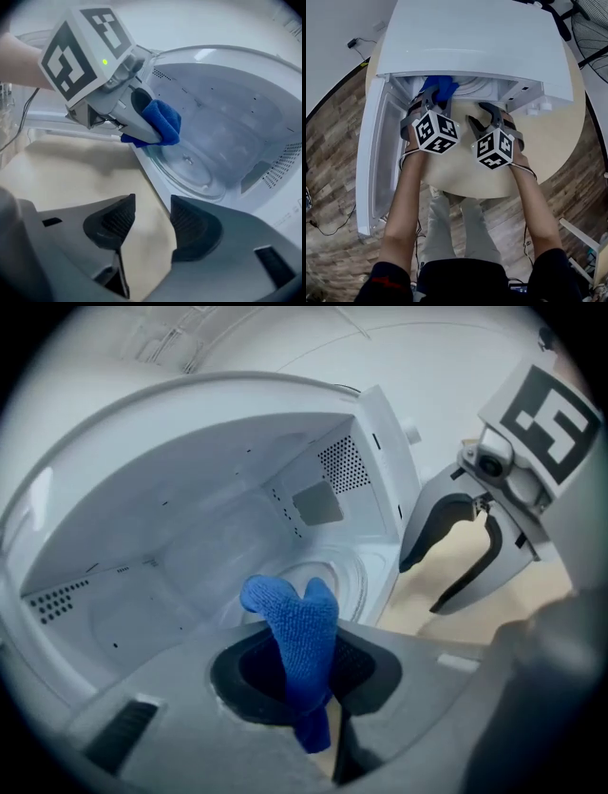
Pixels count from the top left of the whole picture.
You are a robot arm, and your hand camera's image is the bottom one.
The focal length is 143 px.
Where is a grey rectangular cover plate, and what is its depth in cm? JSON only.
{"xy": [317, 503], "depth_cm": 25.1}
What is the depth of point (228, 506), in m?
0.29
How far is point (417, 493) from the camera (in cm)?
16.2
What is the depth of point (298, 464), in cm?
22.2
